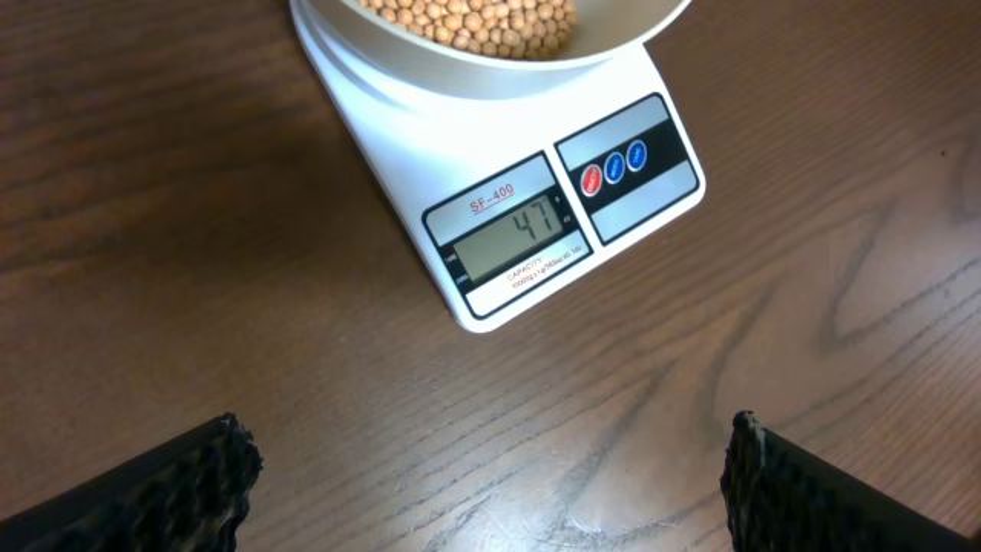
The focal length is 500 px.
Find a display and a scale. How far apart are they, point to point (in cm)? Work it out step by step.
Display: pixel (529, 224), depth ≈ 23.1 cm
Scale: pixel (532, 181), depth ≈ 23.2 cm
Offset in the image plane ≈ 2.0 cm
Depth offset = 23.2 - 23.1 = 0.1 cm
Total distance = √(offset in the image plane² + depth offset²) = √(2.0² + 0.1²) = 2.0 cm
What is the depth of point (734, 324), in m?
0.273
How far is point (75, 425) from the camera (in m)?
0.194
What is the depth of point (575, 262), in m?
0.239
